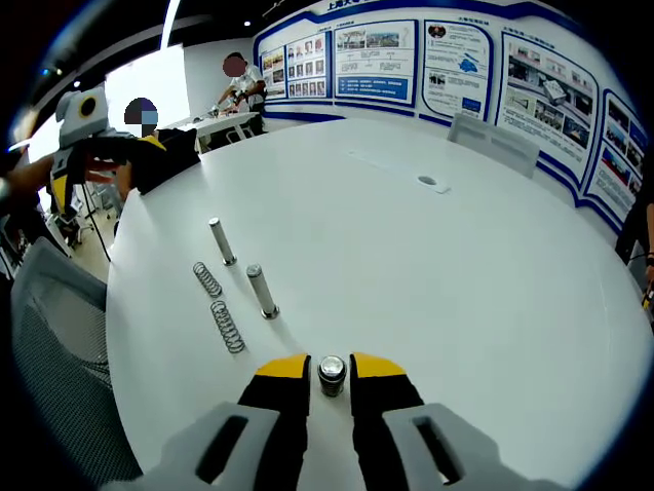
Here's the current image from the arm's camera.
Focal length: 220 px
Taking depth into account, point (507,259) and the short silver metal pin located at (330,376) are 0.289 metres apart.
Measured in 3D, the distance from point (386,117) to point (333,388) is 2.603 metres.
Along the depth axis, point (185,264) lies beyond the short silver metal pin located at (330,376) by 0.137 metres.
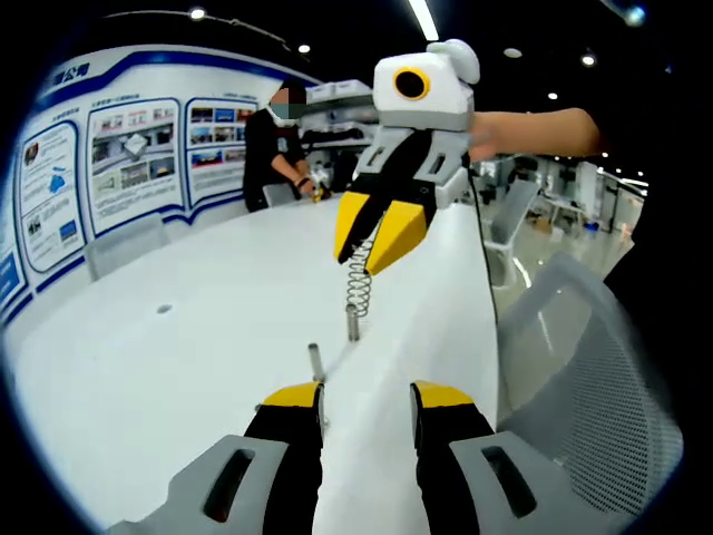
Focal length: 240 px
Taking depth into account, point (293,399) and the bare pin located at (314,361) are 0.168 metres apart.
Measured in 3D, the distance from point (298,244) to point (181,246) is 0.529 metres.
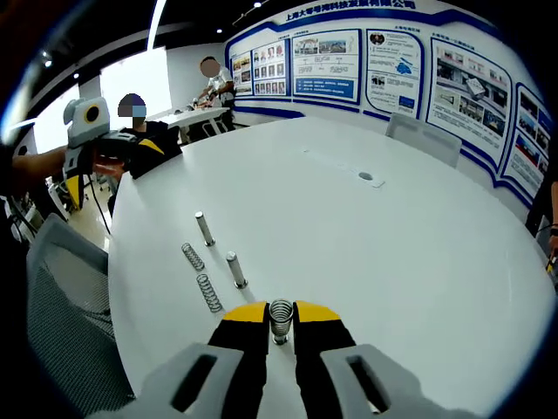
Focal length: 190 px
Taking depth into account, point (282,109) and the spring located at (281,318) are 3.383 metres apart.
Measured in 3D, the distance from point (175,104) to point (320,312) is 4.858 metres.
